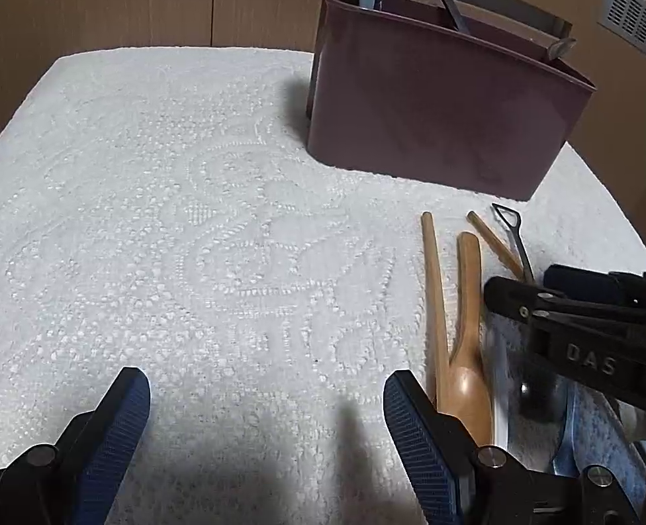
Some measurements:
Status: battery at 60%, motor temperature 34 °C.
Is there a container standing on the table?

Yes, a container is standing on the table.

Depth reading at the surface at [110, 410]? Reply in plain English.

Maybe 8.6 cm.

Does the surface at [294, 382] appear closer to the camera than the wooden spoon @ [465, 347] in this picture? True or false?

true

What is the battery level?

The battery level is 60%.

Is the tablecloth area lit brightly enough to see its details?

Yes, bright enough

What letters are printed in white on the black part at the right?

The letters DAS are printed on it.

